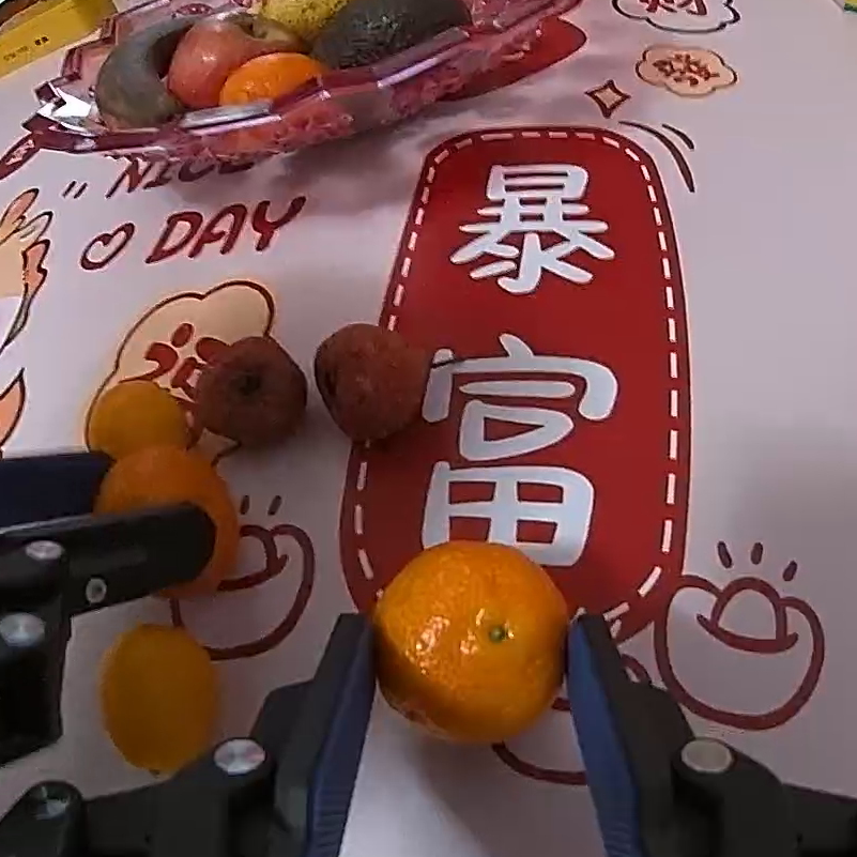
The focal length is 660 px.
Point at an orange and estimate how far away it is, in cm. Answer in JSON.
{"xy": [470, 625], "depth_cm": 11.3}
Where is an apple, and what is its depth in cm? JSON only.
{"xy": [220, 41], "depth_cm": 22.5}
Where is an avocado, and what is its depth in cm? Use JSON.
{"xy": [393, 17], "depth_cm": 21.8}
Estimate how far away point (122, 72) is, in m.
0.23
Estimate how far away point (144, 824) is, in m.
0.07
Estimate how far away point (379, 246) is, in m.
0.23
